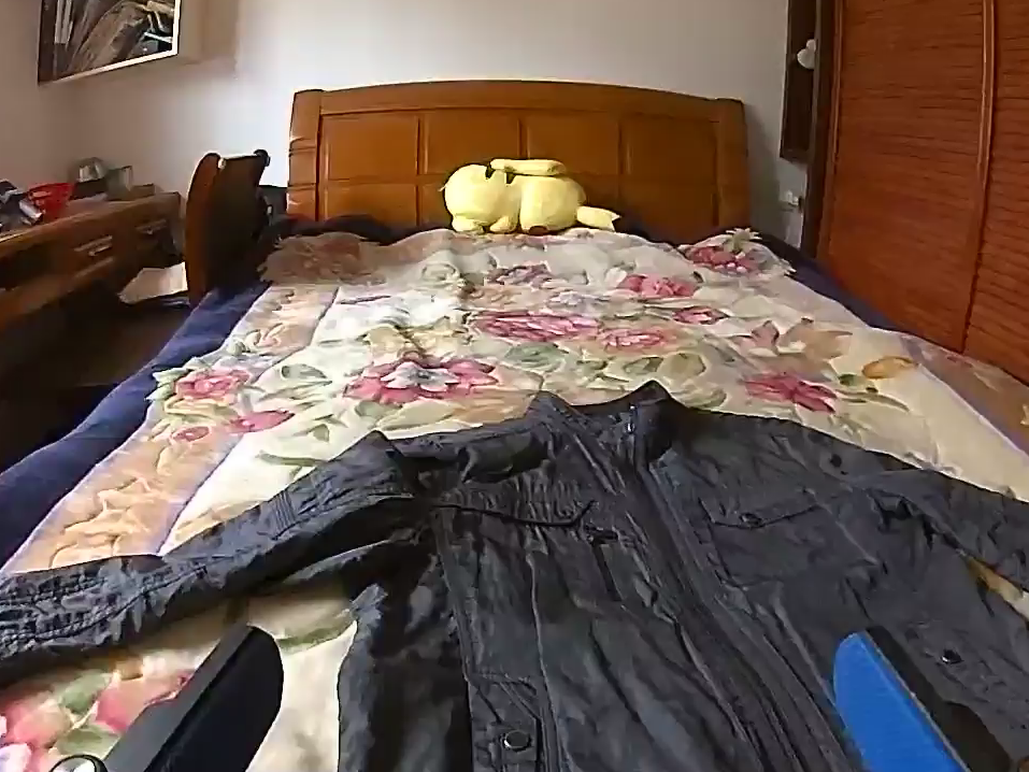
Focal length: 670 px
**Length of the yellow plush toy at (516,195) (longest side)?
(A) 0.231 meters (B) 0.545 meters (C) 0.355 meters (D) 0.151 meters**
(C) 0.355 meters

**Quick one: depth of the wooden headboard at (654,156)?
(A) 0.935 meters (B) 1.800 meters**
(B) 1.800 meters

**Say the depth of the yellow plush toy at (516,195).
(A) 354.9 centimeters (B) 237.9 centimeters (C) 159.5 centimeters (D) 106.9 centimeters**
(C) 159.5 centimeters

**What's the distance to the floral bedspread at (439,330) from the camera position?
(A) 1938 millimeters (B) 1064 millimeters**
(B) 1064 millimeters

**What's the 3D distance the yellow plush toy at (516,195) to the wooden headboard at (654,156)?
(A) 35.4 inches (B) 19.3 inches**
(B) 19.3 inches

